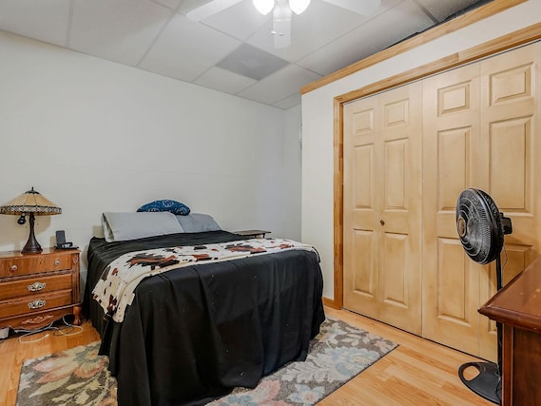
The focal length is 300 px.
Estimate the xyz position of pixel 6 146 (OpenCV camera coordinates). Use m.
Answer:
(-2.33, -0.50, 2.70)

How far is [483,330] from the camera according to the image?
6.47ft

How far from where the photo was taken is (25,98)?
2.78 meters

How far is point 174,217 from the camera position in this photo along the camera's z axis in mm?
3226

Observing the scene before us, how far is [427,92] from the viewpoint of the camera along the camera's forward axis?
7.48ft

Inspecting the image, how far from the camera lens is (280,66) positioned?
10.6 feet

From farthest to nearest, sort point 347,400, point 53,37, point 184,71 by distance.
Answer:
1. point 184,71
2. point 53,37
3. point 347,400

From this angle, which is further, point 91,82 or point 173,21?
point 91,82

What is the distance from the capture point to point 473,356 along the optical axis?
2.02 metres

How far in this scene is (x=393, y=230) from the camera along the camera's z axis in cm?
254

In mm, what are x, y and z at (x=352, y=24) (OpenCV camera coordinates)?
(678, -1475, 2417)

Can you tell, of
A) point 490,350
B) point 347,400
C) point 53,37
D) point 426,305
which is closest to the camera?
point 347,400

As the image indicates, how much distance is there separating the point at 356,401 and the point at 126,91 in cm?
353

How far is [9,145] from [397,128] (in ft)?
11.2

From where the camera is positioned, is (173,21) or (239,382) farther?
(173,21)

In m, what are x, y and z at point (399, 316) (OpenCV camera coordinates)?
(1.10, 0.96, 2.48)

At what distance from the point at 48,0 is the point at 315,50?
7.09ft

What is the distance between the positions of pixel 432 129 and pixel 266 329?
6.30 ft

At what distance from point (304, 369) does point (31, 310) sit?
7.27 ft

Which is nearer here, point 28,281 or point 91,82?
point 28,281

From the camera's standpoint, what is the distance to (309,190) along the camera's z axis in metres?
3.28

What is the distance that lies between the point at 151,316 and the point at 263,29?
2.36m

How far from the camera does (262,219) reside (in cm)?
449
